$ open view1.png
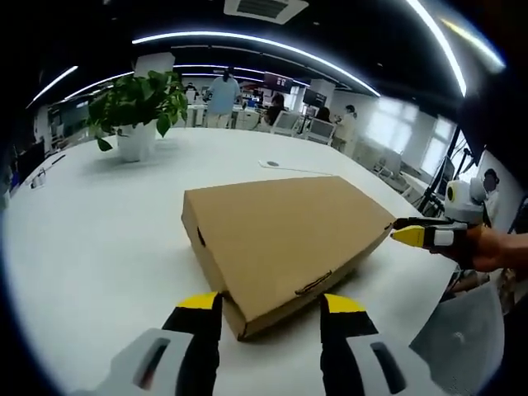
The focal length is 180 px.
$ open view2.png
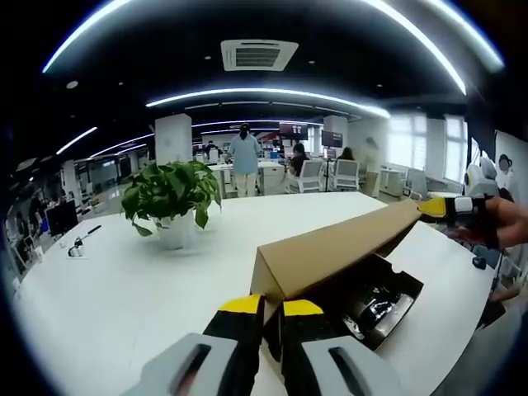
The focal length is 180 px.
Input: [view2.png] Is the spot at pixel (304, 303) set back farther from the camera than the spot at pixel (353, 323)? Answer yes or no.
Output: No.
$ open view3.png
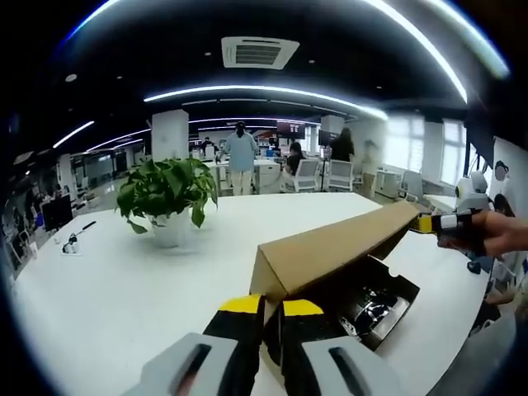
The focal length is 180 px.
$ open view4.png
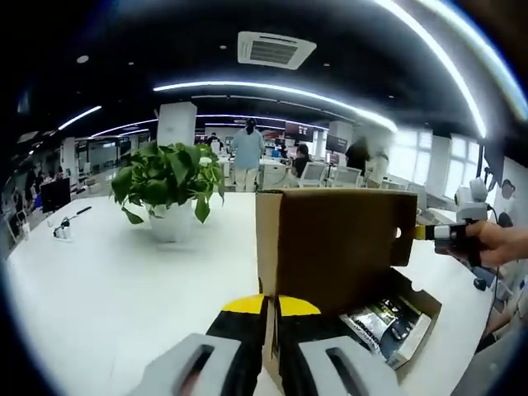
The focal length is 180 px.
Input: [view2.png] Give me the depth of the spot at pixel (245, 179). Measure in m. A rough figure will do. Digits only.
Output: 2.85
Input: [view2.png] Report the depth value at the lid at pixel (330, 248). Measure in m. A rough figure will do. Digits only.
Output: 0.13
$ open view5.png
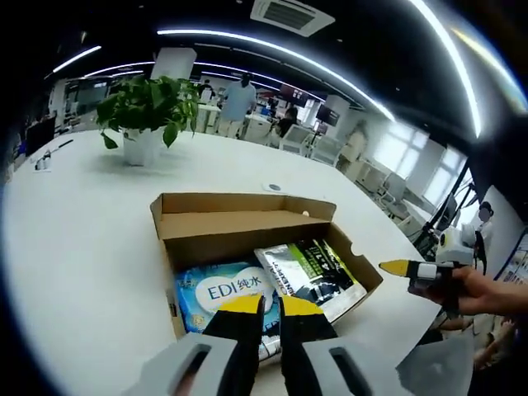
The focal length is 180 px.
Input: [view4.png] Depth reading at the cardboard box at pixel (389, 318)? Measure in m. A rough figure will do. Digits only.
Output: 0.22
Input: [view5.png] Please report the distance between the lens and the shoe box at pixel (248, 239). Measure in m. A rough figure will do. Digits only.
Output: 0.24
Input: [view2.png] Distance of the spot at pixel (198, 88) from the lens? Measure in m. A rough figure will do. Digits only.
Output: 2.88
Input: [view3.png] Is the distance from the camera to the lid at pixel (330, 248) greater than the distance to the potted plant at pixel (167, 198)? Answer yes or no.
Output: No.
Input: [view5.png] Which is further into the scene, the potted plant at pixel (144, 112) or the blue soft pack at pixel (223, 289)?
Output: potted plant
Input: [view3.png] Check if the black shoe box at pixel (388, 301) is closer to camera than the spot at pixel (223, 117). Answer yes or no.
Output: Yes.
